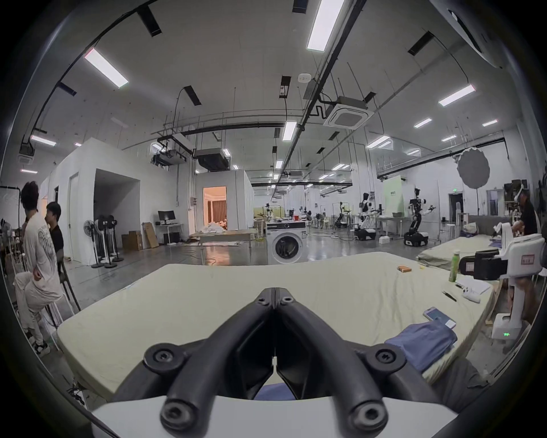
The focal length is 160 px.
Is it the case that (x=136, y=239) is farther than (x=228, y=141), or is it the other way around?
(x=228, y=141)

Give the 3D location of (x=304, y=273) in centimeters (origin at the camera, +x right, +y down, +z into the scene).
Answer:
(20.9, 36.4, 103.7)

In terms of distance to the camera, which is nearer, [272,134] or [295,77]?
[295,77]

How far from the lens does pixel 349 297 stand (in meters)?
0.655

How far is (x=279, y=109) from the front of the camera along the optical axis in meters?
5.770

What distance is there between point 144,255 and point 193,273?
13.390ft

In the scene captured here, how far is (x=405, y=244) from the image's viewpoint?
139.31 inches

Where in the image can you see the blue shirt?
(420,340)

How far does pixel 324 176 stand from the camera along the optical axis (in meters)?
8.824

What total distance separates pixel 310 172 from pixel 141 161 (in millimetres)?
8383

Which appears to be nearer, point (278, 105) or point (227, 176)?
point (278, 105)

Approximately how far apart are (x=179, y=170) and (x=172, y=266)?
6641 millimetres

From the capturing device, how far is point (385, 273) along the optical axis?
83.8 centimetres

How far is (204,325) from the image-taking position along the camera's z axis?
48.3 cm

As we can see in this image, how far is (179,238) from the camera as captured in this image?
574.4 centimetres

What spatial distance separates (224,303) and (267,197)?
8315 mm

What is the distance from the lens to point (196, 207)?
23.184 ft

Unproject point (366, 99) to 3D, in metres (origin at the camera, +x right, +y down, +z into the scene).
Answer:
(3.627, -4.703, 4.510)
